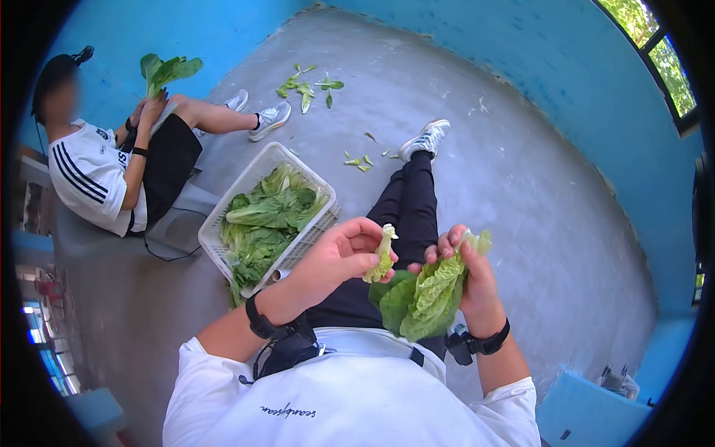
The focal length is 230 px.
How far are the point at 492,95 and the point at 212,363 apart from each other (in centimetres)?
181.8

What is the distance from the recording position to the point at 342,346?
379 mm

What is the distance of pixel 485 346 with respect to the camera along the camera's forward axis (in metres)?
0.276

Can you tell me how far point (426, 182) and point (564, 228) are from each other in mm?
1170

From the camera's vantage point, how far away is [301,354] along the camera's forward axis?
0.358 m

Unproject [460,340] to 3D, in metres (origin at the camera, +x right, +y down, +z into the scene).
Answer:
(0.160, 0.205, 0.303)

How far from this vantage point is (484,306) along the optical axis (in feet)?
0.888

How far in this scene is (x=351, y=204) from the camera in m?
1.096

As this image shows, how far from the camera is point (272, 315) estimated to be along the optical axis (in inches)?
10.37

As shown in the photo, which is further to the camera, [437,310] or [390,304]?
[390,304]

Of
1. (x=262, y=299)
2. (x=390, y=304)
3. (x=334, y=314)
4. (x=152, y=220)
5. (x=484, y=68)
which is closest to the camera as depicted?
(x=262, y=299)

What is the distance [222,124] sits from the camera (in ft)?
2.632

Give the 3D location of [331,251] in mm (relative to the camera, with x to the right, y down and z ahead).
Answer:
(-36, 47, 271)

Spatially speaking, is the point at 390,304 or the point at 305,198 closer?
the point at 390,304

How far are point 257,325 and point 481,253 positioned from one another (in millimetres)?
309

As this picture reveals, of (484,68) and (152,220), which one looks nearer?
(152,220)

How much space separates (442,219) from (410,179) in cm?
33.1

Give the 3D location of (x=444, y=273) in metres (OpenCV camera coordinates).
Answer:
(0.100, 0.073, 0.256)

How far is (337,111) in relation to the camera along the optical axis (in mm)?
1190

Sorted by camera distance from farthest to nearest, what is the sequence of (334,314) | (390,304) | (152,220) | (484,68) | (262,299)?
(484,68)
(152,220)
(334,314)
(390,304)
(262,299)

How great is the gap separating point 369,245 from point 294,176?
28.61 inches

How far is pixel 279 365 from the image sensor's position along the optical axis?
34.0 centimetres

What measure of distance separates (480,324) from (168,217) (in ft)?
3.541
